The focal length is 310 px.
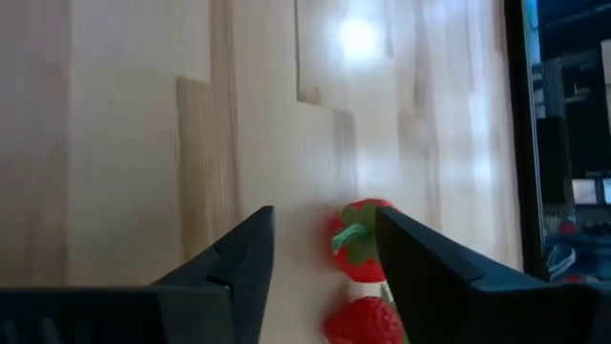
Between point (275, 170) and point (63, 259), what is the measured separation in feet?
0.26

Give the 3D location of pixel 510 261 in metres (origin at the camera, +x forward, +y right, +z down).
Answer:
(0.326, 0.222, 0.092)

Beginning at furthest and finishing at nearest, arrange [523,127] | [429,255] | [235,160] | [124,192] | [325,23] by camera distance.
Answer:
[523,127] > [325,23] > [235,160] > [124,192] > [429,255]

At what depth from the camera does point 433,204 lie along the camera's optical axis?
0.23 m

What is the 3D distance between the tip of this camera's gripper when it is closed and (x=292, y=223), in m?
0.04

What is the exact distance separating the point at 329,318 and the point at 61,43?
15.1 centimetres

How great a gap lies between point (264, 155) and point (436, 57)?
0.20m

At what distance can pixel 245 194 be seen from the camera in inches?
5.05

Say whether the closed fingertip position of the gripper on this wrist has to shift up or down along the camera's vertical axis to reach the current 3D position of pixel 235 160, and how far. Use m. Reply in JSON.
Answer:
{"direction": "up", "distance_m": 0.024}

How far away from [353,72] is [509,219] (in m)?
0.27

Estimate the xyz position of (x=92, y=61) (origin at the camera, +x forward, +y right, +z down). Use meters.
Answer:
(0.097, -0.065, -0.035)

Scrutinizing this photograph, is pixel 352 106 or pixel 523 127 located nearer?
pixel 352 106

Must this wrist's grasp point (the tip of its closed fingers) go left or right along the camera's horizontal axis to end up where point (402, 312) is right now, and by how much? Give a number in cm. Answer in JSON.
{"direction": "right", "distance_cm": 1.8}

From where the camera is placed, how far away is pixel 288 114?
0.15 metres

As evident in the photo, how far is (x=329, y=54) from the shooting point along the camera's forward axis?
17.0 cm

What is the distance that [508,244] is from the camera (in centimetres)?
32.6

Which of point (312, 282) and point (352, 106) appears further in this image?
point (352, 106)

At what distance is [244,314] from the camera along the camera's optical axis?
6.9 centimetres

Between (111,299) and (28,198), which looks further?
(28,198)

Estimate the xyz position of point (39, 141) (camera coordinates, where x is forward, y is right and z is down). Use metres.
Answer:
(0.087, -0.073, -0.009)

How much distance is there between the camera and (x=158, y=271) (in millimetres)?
104

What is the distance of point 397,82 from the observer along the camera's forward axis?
0.21m

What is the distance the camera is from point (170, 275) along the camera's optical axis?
63 mm

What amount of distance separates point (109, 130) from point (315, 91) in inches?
3.79

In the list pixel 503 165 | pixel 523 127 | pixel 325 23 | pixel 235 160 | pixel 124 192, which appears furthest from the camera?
pixel 523 127

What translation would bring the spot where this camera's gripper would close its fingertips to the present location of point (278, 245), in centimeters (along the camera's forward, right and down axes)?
(2.7, -2.0, 1.2)
